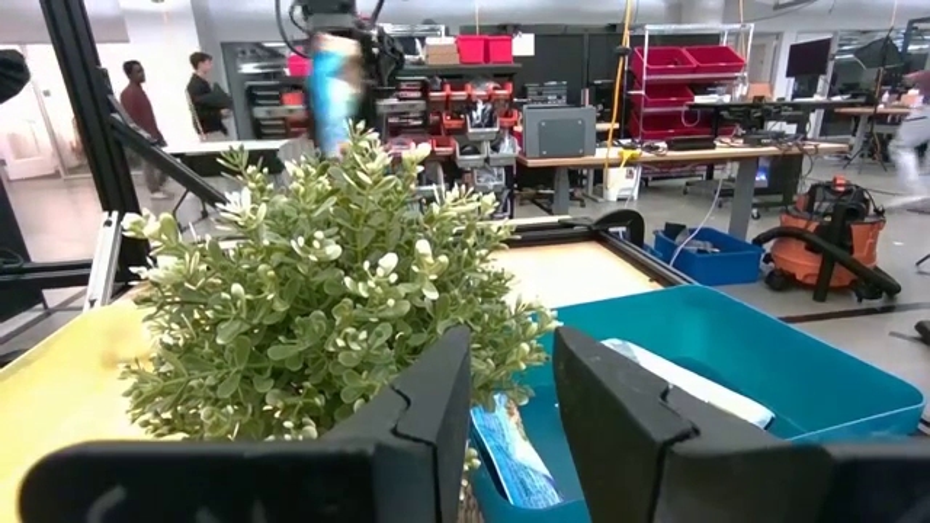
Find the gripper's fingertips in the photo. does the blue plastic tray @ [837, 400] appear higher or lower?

lower

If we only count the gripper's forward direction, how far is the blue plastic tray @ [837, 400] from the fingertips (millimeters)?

161 millimeters

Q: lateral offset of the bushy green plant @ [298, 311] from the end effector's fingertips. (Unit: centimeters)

7.1 centimeters left

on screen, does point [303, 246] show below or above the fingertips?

above

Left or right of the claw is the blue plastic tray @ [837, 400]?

right

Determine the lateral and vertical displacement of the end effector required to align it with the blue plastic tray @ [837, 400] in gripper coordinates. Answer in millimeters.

234 millimeters right, 137 millimeters down

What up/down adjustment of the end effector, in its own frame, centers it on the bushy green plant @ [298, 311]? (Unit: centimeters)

2.0 centimeters down

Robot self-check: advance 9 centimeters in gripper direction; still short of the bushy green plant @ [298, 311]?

no

